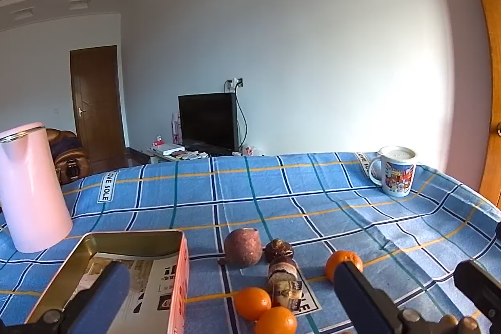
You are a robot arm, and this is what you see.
Q: Sweeping a vertical line from the image's left edge toward its right, would it reach the printed mug before the pink kettle?
A: no
Q: Sorting objects by depth in ascending order, with depth measured from the camera, which comes first, the small brown fruit at pixel (x=242, y=245) or the printed mug?
A: the small brown fruit
Q: Suppose a robot drags the pink kettle a little to the right. Relative to the image, is that toward the centre or away from the centre?
A: toward the centre
Q: After turning this image 90 degrees to the right, is the printed mug in the top or bottom half?
A: bottom
Q: If a function returns true when its first argument is nearer the camera, does `check(the small brown fruit at pixel (x=242, y=245), the printed mug)` return true?
A: yes
